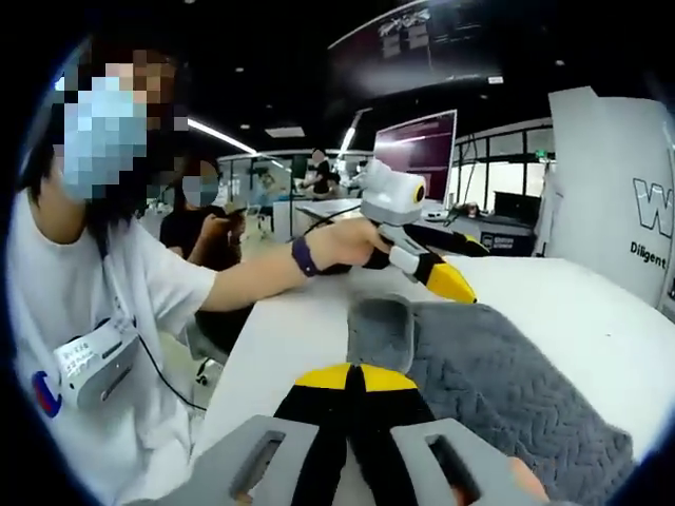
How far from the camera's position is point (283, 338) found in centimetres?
24.7

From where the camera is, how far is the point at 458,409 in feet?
0.473

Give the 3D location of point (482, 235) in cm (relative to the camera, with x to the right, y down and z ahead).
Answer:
(128.0, -27.2, 188.5)

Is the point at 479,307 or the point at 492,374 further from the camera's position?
the point at 479,307

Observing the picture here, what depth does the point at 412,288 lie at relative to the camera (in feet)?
1.302

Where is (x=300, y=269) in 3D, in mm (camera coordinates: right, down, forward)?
(-75, 9, 327)

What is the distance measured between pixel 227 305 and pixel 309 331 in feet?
0.559

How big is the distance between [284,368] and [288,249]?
0.182 metres

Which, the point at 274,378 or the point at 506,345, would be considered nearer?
the point at 274,378

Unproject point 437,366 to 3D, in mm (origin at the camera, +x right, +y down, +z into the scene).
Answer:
(89, 105, 200)

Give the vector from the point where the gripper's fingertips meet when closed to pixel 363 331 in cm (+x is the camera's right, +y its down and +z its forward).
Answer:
(0.4, 2.6, 13.2)

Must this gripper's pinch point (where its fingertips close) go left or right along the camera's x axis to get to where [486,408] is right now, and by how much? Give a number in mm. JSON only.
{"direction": "right", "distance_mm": 108}

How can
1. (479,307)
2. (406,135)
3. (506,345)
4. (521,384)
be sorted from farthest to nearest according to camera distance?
(406,135)
(479,307)
(506,345)
(521,384)

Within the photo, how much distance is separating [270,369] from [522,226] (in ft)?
8.837

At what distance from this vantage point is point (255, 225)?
4.630 m

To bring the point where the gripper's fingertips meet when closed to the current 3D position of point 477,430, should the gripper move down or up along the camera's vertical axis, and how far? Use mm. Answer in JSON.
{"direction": "down", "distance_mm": 77}

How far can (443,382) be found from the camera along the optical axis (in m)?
0.178

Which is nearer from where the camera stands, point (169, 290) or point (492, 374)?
point (492, 374)

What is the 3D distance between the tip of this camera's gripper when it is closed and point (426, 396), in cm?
9.1

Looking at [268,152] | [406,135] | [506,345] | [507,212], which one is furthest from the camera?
[268,152]

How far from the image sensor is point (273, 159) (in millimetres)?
5314

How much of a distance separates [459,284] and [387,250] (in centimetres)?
10.5

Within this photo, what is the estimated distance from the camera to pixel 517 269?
0.520 meters

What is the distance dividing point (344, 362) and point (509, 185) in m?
4.240

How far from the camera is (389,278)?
435 millimetres

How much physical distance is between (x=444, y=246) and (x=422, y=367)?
0.178 meters

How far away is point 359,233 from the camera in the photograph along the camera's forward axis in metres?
0.284
